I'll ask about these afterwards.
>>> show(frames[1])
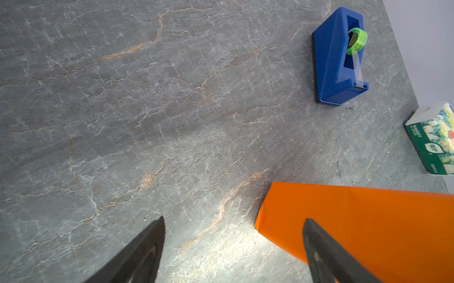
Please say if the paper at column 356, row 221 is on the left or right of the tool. right
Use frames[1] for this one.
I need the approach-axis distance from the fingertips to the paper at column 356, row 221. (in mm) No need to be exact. 31 millimetres
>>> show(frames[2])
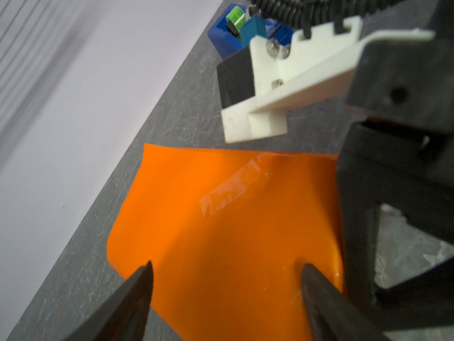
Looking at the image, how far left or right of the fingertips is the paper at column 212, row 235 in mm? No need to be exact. left by 6 millimetres
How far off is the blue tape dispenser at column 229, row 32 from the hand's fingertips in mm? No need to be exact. 298 millimetres
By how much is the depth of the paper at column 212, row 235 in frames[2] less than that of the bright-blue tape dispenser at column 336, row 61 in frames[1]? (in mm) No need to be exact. 152 millimetres
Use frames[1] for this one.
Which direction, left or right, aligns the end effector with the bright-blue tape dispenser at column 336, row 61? right
